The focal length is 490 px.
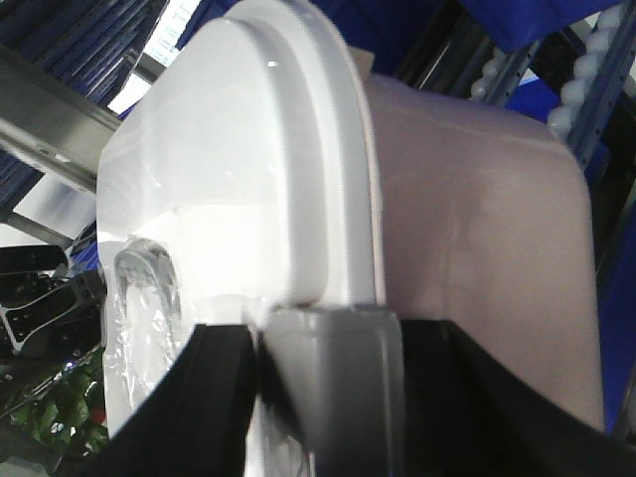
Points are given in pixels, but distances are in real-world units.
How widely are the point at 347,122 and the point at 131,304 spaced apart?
0.132 metres

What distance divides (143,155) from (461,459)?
0.157 m

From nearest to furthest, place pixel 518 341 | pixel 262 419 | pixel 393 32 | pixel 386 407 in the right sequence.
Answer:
pixel 386 407 < pixel 262 419 < pixel 518 341 < pixel 393 32

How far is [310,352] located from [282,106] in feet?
0.175

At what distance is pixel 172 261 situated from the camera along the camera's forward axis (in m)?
0.164

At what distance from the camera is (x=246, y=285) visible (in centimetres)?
12.0

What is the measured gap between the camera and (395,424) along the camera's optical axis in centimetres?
9.0

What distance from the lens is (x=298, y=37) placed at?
11.3cm

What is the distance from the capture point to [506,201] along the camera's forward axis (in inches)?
5.70

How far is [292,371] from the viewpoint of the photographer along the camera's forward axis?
9.8 centimetres

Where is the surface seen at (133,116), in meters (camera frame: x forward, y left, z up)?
(0.213, 0.080, 0.046)

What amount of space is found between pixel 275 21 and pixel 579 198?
4.27 inches

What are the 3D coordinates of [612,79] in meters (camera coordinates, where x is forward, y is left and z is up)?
(0.482, -0.286, 0.139)

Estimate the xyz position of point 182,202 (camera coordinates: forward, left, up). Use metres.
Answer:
(0.156, 0.043, 0.006)

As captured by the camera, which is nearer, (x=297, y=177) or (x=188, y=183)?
(x=297, y=177)

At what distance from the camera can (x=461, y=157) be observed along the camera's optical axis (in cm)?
14.1

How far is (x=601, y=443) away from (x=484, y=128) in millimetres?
102

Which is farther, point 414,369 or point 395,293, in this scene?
point 395,293

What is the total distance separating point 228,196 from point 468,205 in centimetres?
6.7

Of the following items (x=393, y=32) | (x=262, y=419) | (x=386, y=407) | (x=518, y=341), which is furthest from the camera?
(x=393, y=32)

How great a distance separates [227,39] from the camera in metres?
0.130

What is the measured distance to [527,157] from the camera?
152mm

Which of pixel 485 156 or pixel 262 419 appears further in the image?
pixel 485 156
